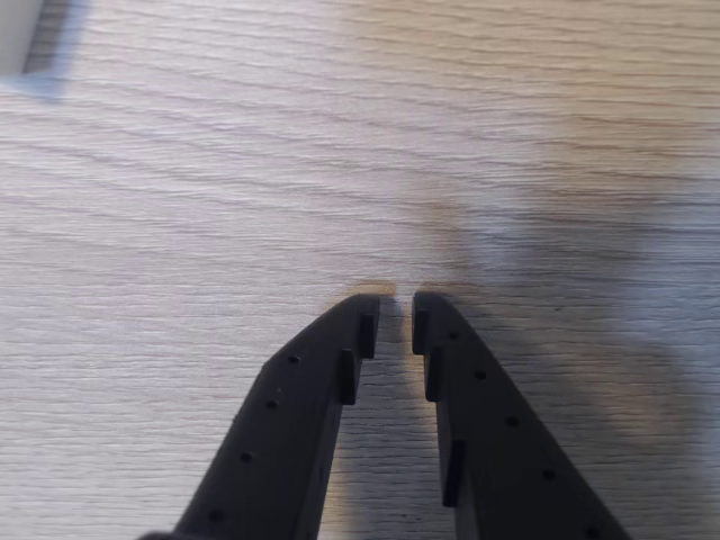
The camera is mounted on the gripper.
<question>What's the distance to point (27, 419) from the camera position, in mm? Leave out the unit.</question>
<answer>117</answer>
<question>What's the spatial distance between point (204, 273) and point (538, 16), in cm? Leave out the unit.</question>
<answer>11.7</answer>
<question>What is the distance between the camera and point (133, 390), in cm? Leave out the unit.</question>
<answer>11.6</answer>
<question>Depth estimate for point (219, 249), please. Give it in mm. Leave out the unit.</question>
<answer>111</answer>
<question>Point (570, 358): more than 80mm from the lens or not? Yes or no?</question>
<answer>yes</answer>
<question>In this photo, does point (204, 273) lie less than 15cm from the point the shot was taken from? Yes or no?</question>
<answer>yes</answer>
